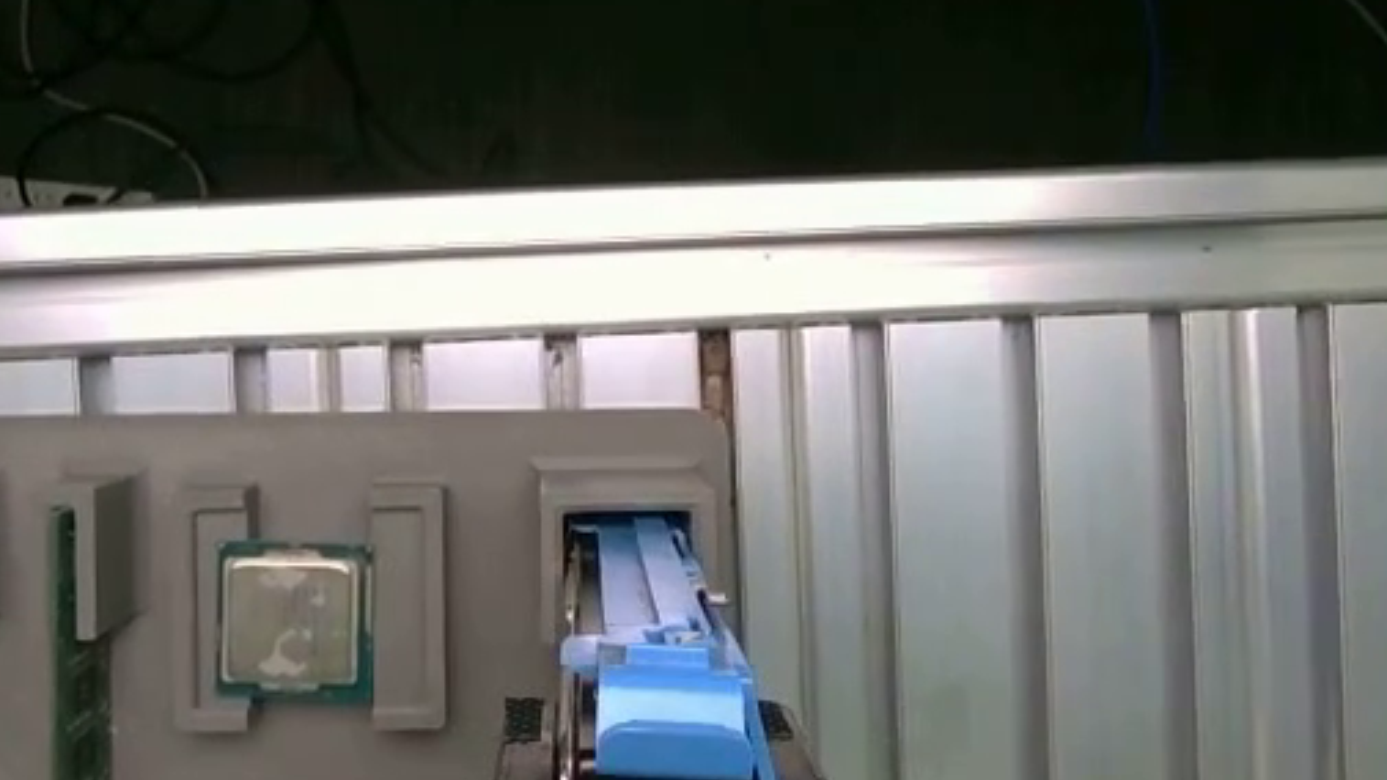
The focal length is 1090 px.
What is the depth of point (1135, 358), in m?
0.286
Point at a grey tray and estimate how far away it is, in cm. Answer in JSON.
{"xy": [20, 462], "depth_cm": 26.9}
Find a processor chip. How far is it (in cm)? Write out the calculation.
Position in the image: (295, 622)
Opposite edges: (293, 547), (293, 696)
Apparent size = 696 - 547 = 149 px
Actual size ~ 3.6 cm
Depth = focal length * actual size / apparent size = 1090 * 3.6 / 149 = 26.3 cm
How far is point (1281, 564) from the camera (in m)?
0.287
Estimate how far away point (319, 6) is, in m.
1.107
